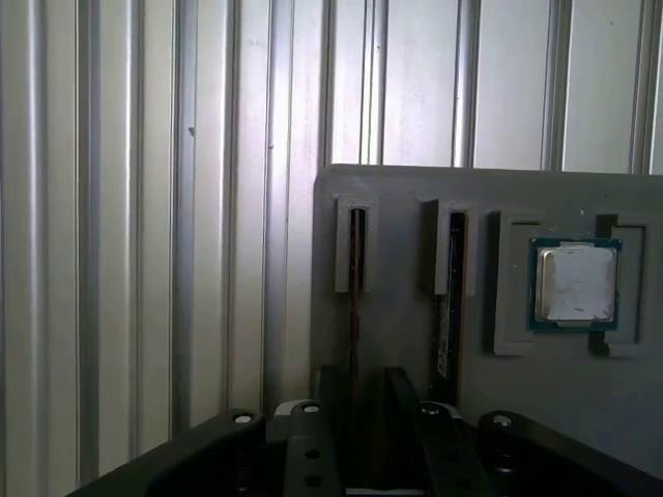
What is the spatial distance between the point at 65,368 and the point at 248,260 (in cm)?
9.2

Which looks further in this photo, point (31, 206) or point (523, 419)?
point (31, 206)

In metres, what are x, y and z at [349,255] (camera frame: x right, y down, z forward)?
(0.007, 0.001, 0.155)

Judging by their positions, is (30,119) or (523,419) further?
(30,119)

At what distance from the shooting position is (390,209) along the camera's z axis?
164 mm

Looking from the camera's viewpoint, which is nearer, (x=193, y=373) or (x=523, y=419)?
(x=523, y=419)

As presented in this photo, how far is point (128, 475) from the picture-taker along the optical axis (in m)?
0.08

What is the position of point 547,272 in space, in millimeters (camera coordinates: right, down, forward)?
(83, 8, 158)

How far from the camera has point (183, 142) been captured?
0.562ft

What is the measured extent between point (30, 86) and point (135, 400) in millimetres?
139

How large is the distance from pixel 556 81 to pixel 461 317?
0.358 feet

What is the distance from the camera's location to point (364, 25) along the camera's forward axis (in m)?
0.17

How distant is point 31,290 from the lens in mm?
173

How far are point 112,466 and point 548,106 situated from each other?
0.807ft

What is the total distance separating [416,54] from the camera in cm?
17.1

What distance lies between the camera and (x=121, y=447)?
178 mm

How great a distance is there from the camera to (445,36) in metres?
0.17

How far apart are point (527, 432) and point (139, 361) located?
152 mm

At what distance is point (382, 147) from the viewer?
0.17 m

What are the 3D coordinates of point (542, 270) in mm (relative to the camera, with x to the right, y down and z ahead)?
(82, 7, 158)

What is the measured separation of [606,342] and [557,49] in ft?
0.41
